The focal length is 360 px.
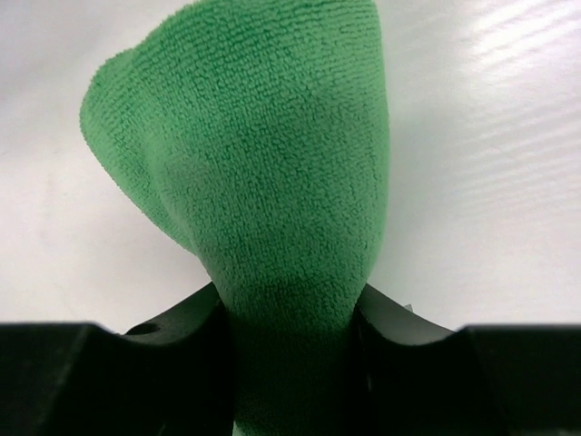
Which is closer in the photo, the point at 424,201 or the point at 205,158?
the point at 205,158

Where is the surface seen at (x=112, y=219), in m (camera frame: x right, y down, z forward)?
(-0.103, 0.001, 0.207)

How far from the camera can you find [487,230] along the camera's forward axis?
5.86 inches

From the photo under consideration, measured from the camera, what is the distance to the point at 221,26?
7.1cm

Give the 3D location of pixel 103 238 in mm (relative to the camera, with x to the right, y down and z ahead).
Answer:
(-112, 12, 217)

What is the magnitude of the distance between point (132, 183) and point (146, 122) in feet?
0.059

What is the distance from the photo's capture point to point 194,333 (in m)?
0.072

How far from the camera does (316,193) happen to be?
3.10 inches

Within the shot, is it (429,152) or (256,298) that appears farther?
(429,152)

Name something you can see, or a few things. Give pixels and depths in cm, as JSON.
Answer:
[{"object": "green towel", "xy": [272, 173], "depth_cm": 7.7}]

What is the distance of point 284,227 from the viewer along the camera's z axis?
0.263 ft

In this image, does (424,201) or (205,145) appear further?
(424,201)

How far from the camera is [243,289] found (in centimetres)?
8.6

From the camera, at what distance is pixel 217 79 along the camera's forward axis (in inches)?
2.86

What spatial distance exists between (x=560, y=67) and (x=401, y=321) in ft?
0.332

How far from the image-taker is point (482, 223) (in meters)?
0.148

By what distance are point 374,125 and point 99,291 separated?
22.6cm

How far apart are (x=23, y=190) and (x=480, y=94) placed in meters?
0.245
